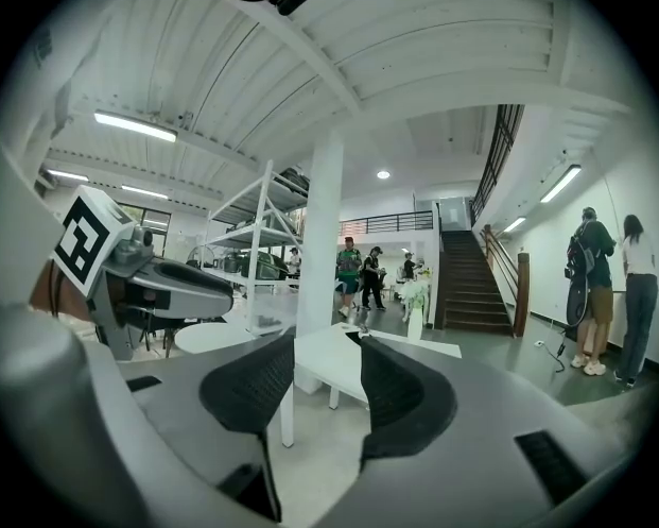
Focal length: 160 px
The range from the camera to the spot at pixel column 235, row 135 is 1.70m.
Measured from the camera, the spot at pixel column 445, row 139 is 3.78m away.
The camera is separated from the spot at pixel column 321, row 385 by 1.39m.
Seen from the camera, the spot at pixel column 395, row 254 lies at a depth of 6.29m.
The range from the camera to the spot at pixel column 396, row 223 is 6.43m.
